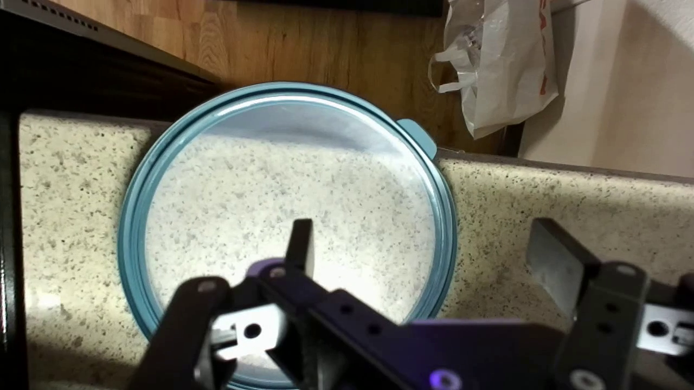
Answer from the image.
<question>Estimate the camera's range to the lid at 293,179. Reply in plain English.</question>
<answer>About 35.9 centimeters from the camera.</answer>
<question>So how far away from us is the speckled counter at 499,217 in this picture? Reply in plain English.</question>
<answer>That's 38.8 centimeters.</answer>
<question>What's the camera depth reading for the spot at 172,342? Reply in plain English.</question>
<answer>8.7 centimeters, roughly.</answer>
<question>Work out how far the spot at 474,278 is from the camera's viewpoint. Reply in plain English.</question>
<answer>It's about 39.7 centimeters away.</answer>
